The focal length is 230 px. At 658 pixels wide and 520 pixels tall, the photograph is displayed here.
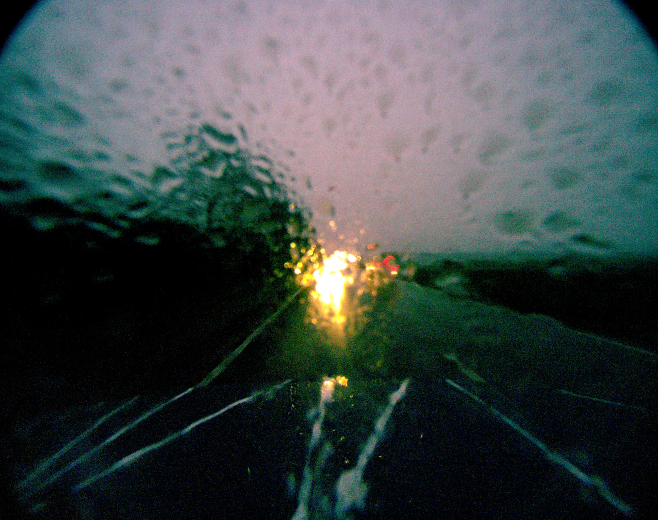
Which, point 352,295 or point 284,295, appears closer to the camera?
point 352,295

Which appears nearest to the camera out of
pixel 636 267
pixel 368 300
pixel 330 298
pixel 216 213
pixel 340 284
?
pixel 368 300

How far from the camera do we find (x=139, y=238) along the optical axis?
8.21 m

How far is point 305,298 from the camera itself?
10261 millimetres

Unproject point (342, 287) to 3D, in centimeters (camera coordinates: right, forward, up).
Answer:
(73, 1399, -150)

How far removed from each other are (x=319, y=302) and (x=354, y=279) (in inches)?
420

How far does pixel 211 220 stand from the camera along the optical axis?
19068mm

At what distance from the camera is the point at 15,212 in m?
8.16

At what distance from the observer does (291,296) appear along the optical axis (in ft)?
38.0

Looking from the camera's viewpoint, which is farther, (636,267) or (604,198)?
(636,267)

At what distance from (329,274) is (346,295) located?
1853cm

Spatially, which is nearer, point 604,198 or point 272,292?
point 604,198

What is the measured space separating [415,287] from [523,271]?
33880 mm

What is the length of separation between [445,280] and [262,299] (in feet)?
74.3

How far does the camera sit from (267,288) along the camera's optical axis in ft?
55.9

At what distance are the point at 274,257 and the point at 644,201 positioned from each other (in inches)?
1420

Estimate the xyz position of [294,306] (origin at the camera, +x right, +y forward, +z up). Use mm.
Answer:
(-1363, 8788, -1653)

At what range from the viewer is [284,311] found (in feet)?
25.1

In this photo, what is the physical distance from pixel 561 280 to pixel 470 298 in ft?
73.0

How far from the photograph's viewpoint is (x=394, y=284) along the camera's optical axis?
46.6ft

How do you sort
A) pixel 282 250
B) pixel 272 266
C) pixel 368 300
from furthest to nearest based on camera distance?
pixel 282 250
pixel 272 266
pixel 368 300

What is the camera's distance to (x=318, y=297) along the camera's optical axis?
34.9 feet

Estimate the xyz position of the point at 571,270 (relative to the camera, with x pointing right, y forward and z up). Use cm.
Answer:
(3882, 3721, -118)
